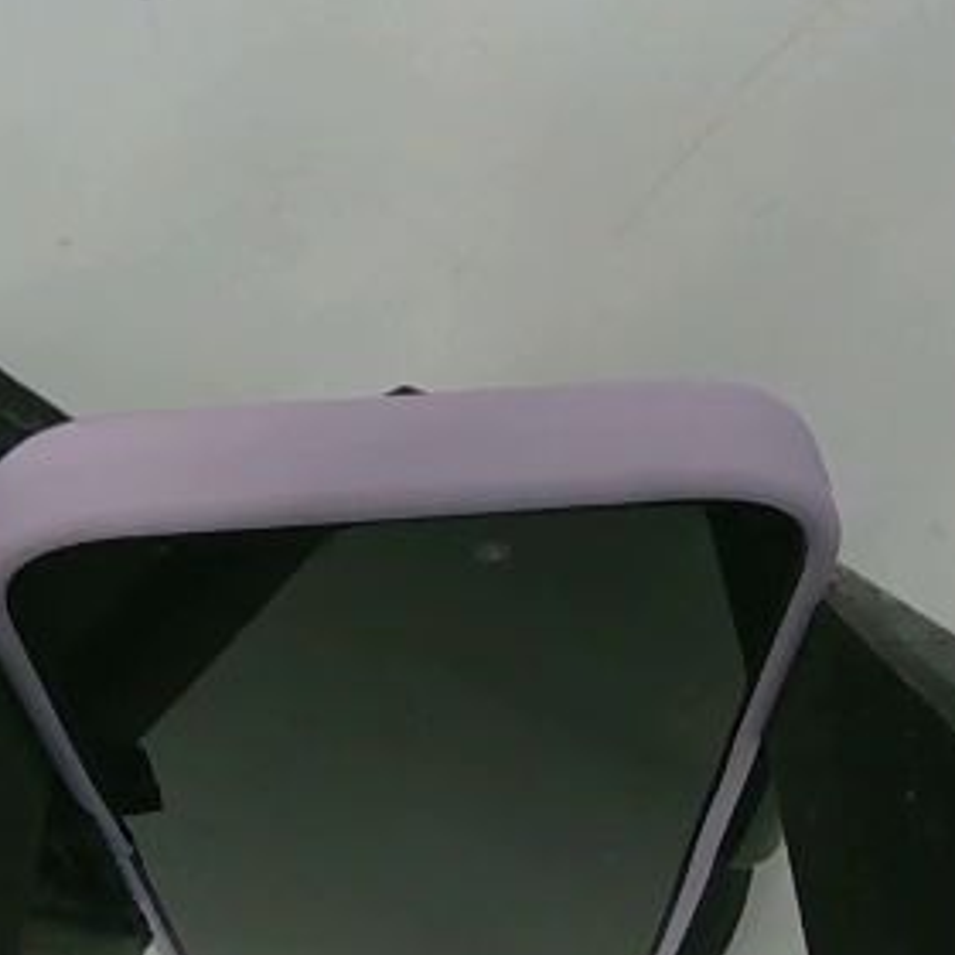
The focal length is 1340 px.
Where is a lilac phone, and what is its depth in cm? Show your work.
Pixel: (393, 680)
Endpoints: (42, 731), (775, 691)
Size in the image = sqrt((775 - 42)**2 + (731 - 691)**2) = 734 px
True size ~ 7.0 cm
Depth = focal length * true size / size in the image = 1340 * 7.0 / 734 = 12.8 cm
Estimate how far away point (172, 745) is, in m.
0.13
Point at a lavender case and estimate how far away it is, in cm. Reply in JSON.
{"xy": [683, 441], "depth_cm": 10.3}
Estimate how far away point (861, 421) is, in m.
0.38
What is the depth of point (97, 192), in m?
0.45
